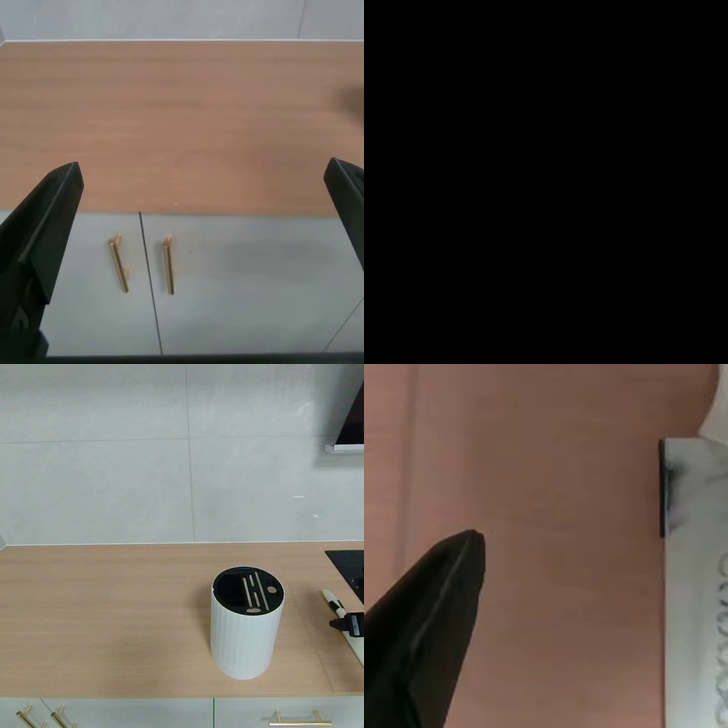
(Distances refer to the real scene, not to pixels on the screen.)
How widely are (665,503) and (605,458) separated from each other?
30mm

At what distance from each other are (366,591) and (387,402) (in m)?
0.068

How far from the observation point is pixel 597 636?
0.190m

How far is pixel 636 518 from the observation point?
0.193 meters

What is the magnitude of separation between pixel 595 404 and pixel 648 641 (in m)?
0.086

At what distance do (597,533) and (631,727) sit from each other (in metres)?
0.067

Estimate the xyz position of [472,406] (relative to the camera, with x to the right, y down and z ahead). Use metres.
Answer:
(-0.025, -0.050, 0.209)

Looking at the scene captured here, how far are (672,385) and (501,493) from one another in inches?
2.82

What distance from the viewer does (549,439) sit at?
0.202 meters

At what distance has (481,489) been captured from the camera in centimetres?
20.4

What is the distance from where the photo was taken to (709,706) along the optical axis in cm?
16.8

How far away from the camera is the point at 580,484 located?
0.198 meters

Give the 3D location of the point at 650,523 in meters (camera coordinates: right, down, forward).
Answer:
(0.036, -0.008, 0.192)

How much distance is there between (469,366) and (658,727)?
14.3 cm

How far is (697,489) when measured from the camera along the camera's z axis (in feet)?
0.581

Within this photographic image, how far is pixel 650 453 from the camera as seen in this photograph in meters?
0.195

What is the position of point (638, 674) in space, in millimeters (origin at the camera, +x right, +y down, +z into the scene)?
(31, 43, 185)

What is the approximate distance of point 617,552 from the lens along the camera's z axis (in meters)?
0.193
